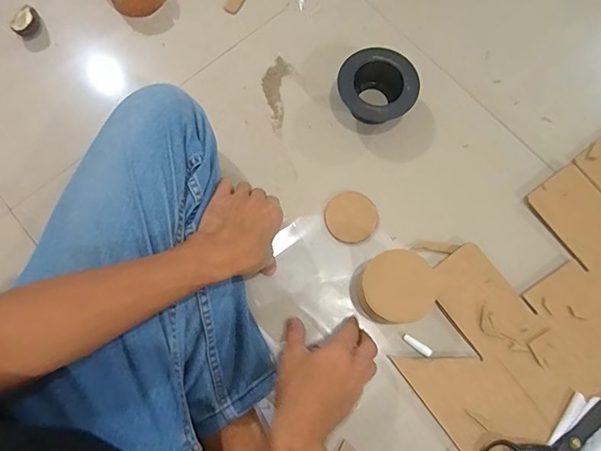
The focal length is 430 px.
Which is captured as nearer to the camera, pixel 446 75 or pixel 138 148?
pixel 138 148

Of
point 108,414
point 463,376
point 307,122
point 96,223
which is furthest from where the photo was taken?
point 307,122

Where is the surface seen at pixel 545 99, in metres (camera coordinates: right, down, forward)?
(0.364, -0.187, 0.639)

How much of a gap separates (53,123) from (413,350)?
59.3cm

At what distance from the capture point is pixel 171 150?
475 mm

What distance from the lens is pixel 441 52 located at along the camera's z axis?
2.168 ft

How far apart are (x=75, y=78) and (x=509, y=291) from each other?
68.2 centimetres

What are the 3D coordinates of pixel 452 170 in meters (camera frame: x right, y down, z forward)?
(0.215, -0.078, 0.608)

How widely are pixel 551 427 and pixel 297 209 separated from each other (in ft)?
1.34

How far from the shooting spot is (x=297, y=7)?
67.7 cm

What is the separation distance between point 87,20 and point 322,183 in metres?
0.45

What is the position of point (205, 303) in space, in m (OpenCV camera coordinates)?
(-0.104, 0.086, 0.473)

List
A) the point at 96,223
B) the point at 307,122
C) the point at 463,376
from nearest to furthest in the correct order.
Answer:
the point at 96,223 < the point at 463,376 < the point at 307,122

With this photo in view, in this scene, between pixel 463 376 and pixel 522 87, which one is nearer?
pixel 463 376

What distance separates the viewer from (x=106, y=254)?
0.44 metres

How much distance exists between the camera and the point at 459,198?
0.60 meters

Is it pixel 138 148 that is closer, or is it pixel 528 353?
pixel 138 148

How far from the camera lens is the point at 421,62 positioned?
2.128 feet

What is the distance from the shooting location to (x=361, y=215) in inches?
22.94

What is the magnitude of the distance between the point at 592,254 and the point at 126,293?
575 millimetres

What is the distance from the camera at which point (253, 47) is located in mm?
654

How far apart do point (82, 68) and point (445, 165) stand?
553 millimetres

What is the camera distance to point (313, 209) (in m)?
0.59
